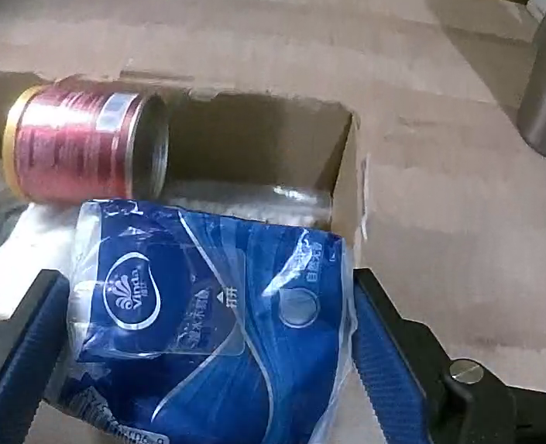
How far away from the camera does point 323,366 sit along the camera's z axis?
10.4cm

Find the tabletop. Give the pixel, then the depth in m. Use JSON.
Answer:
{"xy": [444, 122], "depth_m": 0.303}

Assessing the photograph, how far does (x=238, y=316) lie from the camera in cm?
10.6

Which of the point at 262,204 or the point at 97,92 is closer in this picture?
the point at 97,92

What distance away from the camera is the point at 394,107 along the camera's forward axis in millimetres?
310

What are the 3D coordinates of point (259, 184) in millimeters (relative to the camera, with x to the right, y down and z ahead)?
(-7, -19, 240)

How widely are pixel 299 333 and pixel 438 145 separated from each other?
8.78 inches

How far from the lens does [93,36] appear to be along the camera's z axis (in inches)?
13.44

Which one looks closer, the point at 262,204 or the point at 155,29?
the point at 262,204

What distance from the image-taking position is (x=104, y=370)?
0.323 ft

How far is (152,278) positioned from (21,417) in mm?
44

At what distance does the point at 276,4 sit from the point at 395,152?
7.21 inches

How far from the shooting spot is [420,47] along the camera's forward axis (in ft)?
1.15

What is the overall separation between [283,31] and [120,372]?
1.044 feet

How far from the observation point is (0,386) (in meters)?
0.07

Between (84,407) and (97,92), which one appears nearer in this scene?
(84,407)

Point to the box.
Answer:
(347, 169)

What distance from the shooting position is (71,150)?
180 mm

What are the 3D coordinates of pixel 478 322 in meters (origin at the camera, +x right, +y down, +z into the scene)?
(0.106, 0.054, 0.226)

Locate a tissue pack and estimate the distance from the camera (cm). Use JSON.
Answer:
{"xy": [211, 332], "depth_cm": 10.4}
